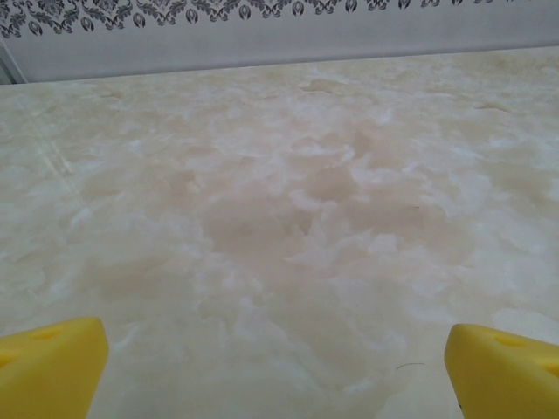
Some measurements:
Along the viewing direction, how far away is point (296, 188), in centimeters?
Roughly 24.5 centimeters.

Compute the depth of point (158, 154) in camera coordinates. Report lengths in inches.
Its depth is about 11.0 inches.

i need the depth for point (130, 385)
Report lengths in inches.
6.4 inches from the camera.

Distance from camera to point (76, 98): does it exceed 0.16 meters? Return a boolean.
true

